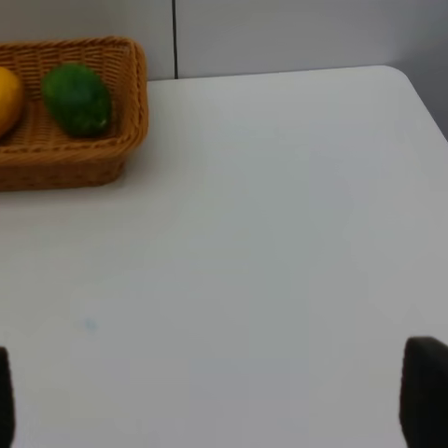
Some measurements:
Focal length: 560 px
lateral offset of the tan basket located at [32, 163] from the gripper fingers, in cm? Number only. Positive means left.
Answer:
13.9
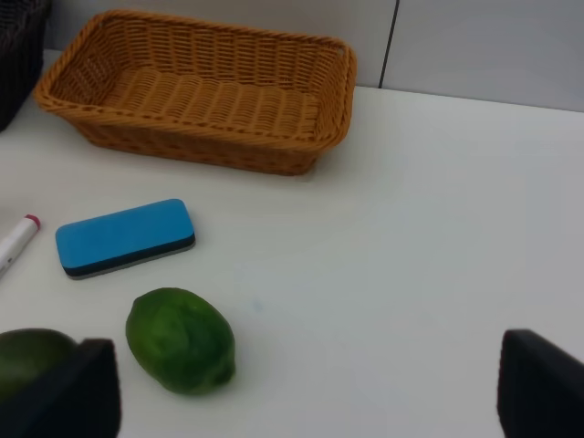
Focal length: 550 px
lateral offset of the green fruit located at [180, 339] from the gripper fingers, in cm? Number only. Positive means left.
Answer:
7.6
